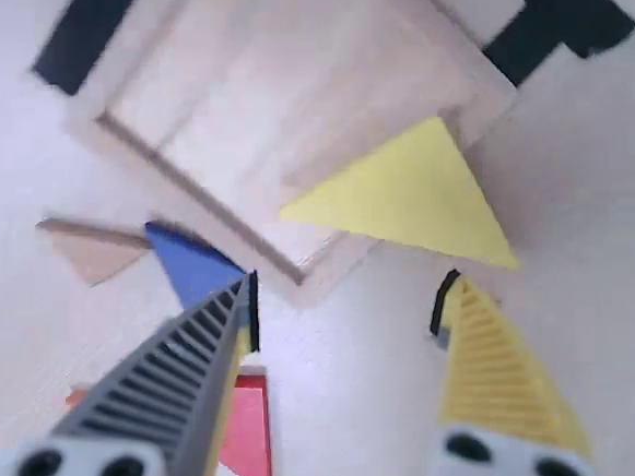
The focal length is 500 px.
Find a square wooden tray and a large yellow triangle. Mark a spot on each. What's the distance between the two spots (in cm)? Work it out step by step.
Square wooden tray: pixel (275, 80), depth ≈ 18.2 cm
Large yellow triangle: pixel (407, 194), depth ≈ 18.8 cm
Gap across the image ≈ 6.5 cm
Depth gap = 18.8 − 18.2 = 0.6 cm
Distance = √(gap across the image² + depth gap²) = √(6.5² + 0.6²) = 6.5 cm
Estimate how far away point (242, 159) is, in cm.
19.4
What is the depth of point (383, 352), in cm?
22.8
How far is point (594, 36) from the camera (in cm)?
17.4
